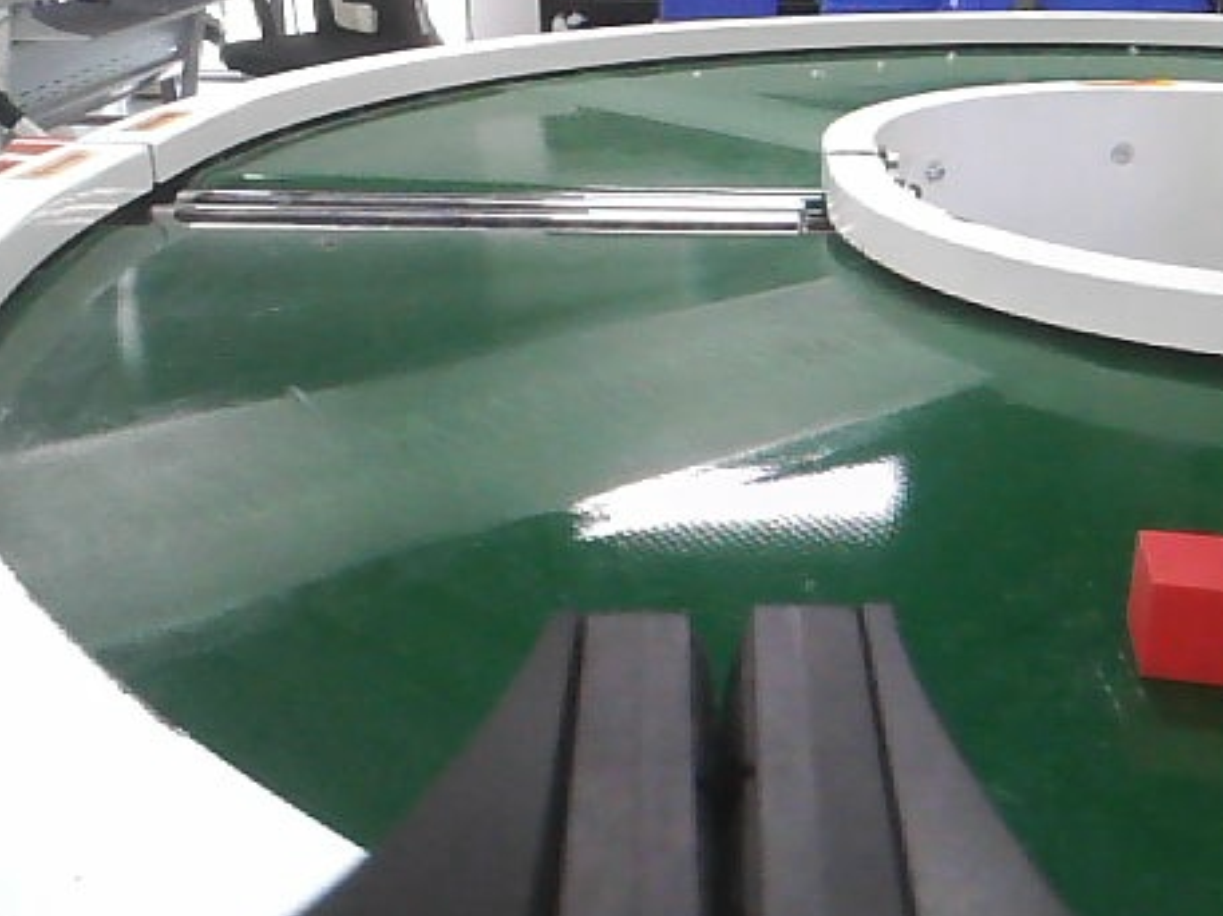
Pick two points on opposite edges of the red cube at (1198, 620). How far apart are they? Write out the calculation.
Real span ≈ 4.9 cm
Endpoints: (1192, 685), (1207, 534)
Apparent span = sqrt((1207 - 1192)^2 + (685 - 534)^2) = 152 px
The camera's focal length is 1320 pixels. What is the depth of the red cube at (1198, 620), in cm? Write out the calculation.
Distance from the camera = focal length * real span / apparent span = 1320 * 4.9 / 152 = 42.6 cm
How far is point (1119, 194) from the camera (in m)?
1.210
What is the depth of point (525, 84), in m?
1.436
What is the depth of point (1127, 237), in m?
1.220
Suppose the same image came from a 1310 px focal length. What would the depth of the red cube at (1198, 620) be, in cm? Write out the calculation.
Distance from the camera = focal length * real span / apparent span = 1310 * 4.9 / 152 = 42.2 cm
